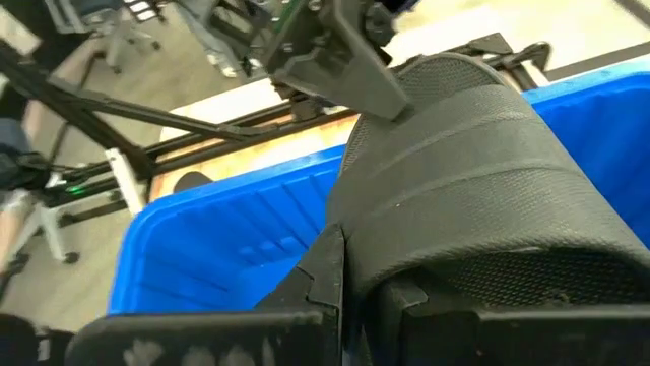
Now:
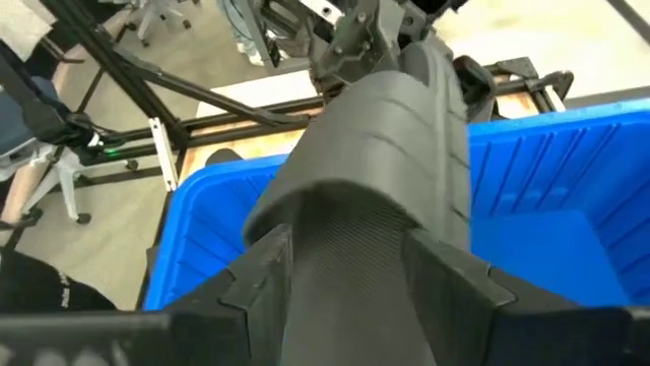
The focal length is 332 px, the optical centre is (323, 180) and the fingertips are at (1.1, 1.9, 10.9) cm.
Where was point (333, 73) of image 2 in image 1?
[282, 78]
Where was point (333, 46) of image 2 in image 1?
[278, 45]
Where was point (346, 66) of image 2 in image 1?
[297, 68]
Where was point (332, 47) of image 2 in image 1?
[277, 47]
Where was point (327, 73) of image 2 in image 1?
[275, 78]
